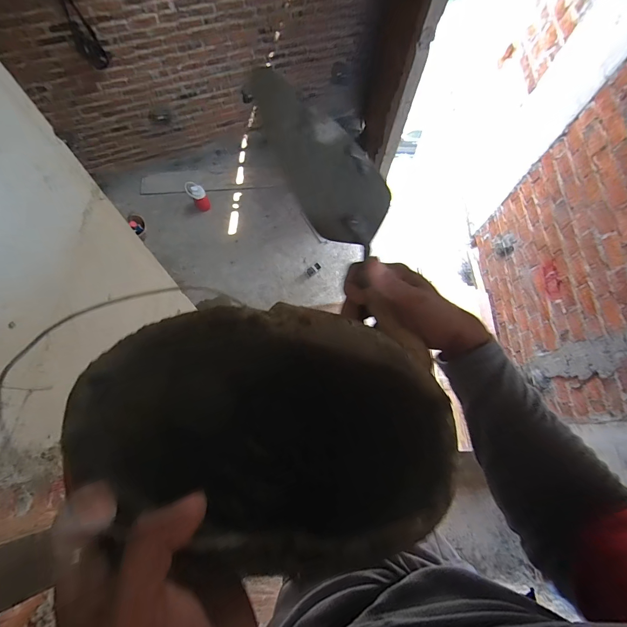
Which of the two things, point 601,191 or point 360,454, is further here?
point 601,191

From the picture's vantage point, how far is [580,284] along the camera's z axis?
214.2cm

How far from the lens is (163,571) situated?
146 millimetres

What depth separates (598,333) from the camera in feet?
6.57

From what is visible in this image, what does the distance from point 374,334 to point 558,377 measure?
8.638 ft

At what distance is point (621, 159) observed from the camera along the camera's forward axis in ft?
6.28

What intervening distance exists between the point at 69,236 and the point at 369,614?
2.240ft

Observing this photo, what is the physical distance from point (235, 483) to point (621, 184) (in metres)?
2.61

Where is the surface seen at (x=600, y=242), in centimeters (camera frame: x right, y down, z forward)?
(177.0, -44.0, 202.3)

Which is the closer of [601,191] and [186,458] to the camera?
[186,458]

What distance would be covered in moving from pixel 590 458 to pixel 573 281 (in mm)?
2447

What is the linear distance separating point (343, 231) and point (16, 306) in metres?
0.49

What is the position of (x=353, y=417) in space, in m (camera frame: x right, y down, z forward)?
(0.044, 0.113, 0.356)

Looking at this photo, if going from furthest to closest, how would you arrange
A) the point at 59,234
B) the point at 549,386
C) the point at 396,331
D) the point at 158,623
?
1. the point at 549,386
2. the point at 59,234
3. the point at 396,331
4. the point at 158,623

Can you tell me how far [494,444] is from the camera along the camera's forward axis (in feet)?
1.05

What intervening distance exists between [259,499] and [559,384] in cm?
261.6

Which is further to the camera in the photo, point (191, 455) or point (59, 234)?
point (59, 234)

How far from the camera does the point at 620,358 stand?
6.156 feet

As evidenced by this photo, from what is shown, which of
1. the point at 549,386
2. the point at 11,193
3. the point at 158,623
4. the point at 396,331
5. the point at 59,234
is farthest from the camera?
the point at 549,386

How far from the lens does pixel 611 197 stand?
1973 mm

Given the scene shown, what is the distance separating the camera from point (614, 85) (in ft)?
6.42

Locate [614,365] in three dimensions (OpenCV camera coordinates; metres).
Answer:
(1.748, 0.299, 1.908)

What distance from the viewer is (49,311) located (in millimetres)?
535
